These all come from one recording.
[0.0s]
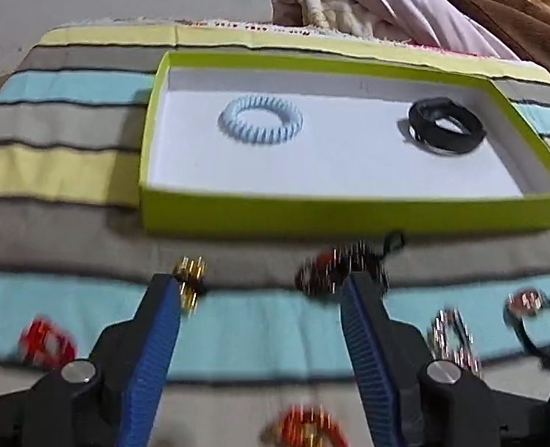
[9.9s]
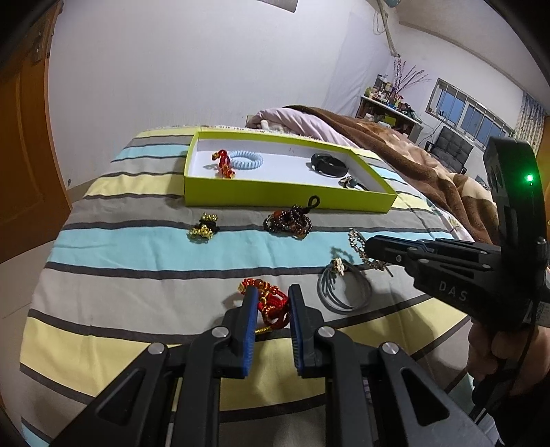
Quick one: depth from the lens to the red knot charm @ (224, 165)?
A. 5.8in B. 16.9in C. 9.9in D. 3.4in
C.
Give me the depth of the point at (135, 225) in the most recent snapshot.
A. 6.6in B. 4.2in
A.
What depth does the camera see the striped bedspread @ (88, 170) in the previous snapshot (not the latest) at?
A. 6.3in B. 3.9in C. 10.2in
C.
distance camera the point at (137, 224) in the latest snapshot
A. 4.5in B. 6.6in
B.
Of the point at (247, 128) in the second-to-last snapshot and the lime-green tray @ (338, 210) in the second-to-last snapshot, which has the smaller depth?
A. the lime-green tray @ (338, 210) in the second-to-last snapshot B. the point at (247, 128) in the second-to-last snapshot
A.
